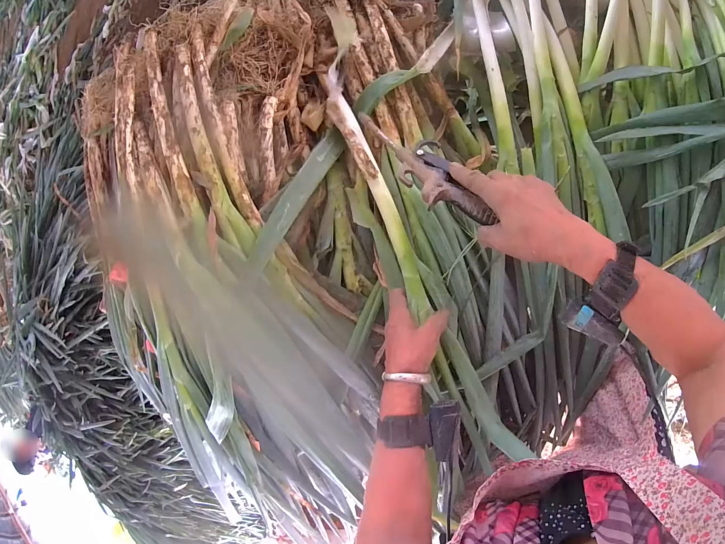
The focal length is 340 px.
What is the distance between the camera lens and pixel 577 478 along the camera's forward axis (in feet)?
0.75

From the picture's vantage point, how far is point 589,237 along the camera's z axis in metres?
0.26

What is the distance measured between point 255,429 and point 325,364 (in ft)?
0.48

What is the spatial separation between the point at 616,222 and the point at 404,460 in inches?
16.52

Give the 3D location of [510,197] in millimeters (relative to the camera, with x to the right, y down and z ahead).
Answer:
(135, -70, 291)

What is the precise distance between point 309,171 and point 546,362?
464 mm

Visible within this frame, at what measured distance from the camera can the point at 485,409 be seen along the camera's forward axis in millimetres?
391

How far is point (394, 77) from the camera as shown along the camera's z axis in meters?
0.41

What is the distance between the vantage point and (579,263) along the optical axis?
0.26 metres

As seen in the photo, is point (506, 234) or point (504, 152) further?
point (504, 152)

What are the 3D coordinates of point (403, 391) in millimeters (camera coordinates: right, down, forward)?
(42, 129, 356)

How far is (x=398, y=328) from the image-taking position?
387 millimetres

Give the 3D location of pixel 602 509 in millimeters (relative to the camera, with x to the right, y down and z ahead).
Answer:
(172, 179, 163)

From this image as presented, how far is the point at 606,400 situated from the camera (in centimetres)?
41.7

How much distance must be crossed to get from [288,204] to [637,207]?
1.697 ft

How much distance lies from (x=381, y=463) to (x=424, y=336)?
0.500 feet

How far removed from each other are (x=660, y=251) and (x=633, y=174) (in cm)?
12.7

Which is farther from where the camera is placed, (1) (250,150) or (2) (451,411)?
(1) (250,150)

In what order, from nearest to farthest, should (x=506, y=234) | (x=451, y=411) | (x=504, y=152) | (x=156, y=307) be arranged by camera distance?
(x=506, y=234), (x=451, y=411), (x=156, y=307), (x=504, y=152)

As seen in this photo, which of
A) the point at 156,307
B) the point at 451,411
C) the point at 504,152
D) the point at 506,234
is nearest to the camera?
the point at 506,234

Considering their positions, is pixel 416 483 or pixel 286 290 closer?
pixel 416 483

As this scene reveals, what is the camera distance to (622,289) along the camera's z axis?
0.23m

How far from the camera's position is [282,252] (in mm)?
425
